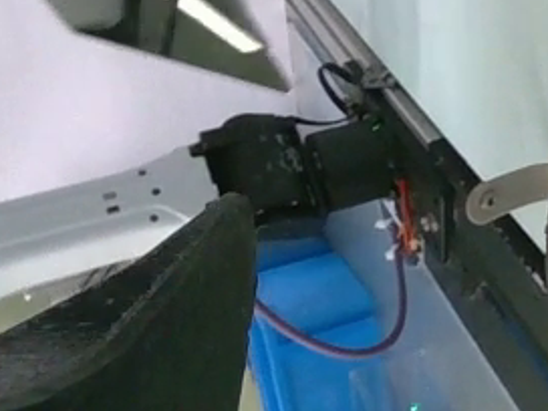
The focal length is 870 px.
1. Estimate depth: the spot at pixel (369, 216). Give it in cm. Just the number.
80.6
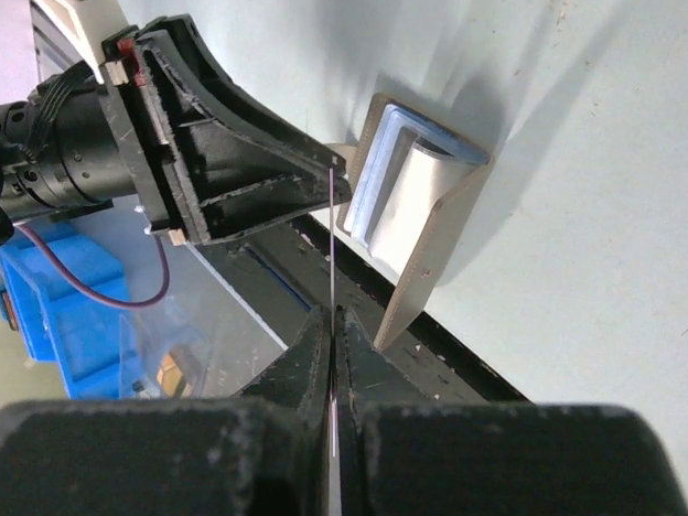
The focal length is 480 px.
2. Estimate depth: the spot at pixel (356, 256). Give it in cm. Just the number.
35.9
